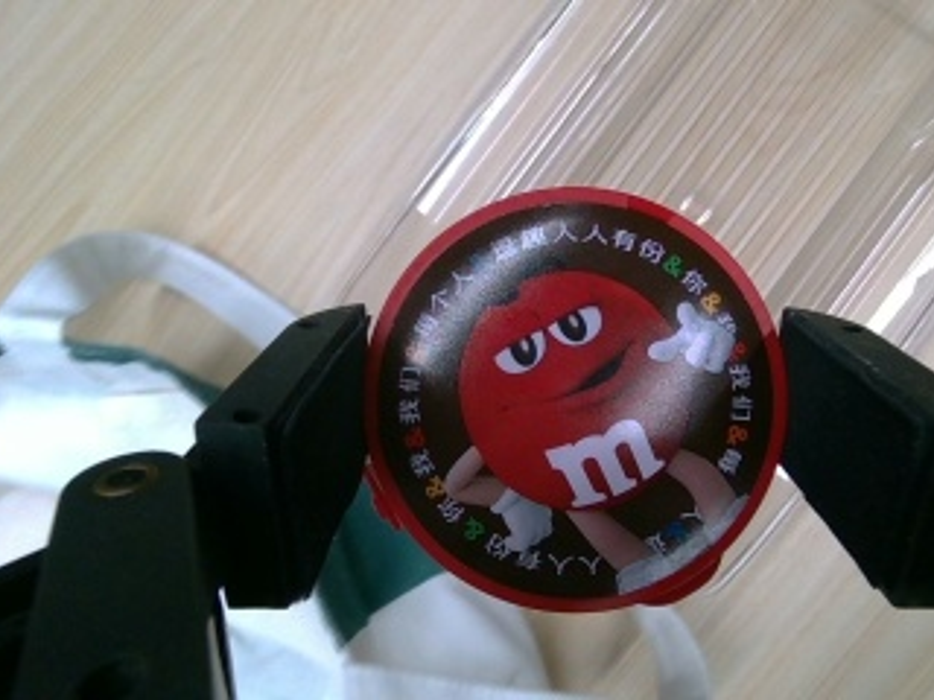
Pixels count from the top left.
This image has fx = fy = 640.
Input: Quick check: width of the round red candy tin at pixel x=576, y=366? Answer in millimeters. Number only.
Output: 58
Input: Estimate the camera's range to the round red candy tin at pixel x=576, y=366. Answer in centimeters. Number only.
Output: 8.6
